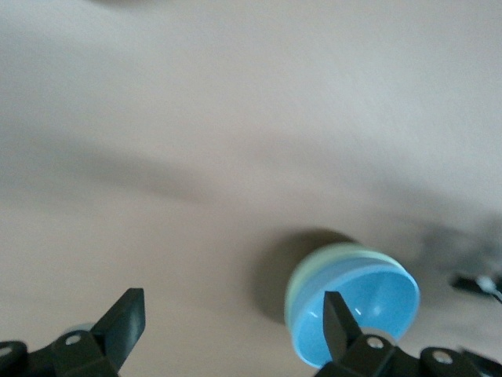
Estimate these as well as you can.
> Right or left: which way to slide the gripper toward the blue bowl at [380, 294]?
right
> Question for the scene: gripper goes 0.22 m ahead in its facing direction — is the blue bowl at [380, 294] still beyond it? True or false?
false
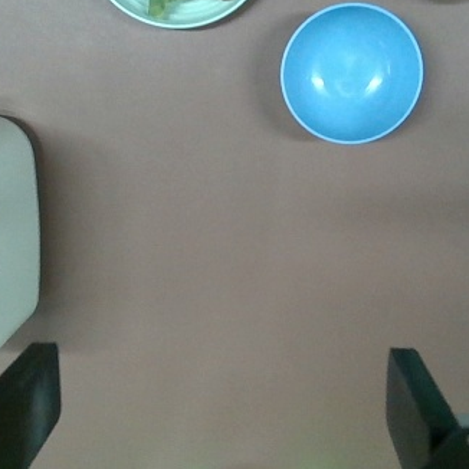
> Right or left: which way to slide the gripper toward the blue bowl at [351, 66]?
right
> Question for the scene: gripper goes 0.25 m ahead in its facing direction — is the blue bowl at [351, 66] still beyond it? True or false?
true
